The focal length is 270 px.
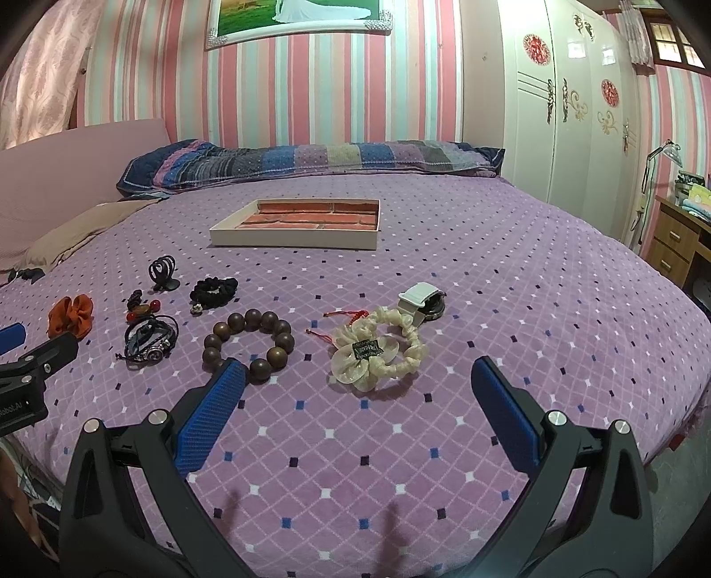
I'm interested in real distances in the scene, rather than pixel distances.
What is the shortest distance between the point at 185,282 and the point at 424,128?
1921 mm

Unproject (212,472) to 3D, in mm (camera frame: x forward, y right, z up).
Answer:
(152, -109, -145)

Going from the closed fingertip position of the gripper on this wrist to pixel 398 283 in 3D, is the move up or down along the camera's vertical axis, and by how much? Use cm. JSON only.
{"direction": "up", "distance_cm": 3.6}

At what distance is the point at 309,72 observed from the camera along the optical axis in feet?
4.87

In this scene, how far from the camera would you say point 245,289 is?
354 mm

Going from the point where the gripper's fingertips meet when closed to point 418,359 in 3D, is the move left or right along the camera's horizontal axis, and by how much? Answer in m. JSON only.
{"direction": "right", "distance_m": 0.051}

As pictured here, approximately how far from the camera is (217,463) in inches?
6.28

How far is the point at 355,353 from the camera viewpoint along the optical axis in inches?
9.11

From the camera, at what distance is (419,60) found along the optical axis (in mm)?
1451

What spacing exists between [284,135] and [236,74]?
2.125 feet

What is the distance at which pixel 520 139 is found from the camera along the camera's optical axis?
3.977 feet

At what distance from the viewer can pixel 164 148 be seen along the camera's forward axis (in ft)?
4.43

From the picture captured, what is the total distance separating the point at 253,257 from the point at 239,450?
13.38 inches

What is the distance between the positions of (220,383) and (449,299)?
0.971 ft

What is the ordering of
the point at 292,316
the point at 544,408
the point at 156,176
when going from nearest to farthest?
the point at 544,408 → the point at 292,316 → the point at 156,176

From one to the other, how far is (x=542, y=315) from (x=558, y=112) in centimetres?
169.4

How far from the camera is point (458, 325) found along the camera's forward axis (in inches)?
11.18

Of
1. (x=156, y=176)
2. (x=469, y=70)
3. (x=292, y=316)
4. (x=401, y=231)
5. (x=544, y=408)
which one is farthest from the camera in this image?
(x=469, y=70)

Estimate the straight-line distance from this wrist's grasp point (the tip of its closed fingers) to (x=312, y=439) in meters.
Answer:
0.11

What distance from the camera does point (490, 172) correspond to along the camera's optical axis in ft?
4.31

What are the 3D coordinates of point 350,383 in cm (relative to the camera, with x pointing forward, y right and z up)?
(22.7, -0.4, -8.7)

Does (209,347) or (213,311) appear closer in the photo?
(209,347)

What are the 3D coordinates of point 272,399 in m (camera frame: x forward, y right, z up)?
(0.212, -0.070, -0.099)

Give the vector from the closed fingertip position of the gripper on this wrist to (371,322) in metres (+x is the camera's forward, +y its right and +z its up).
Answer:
(0.114, 0.014, 0.002)

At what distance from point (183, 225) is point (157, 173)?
97.2 centimetres

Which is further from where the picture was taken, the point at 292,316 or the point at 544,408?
the point at 292,316

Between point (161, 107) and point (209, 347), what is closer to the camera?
point (209, 347)
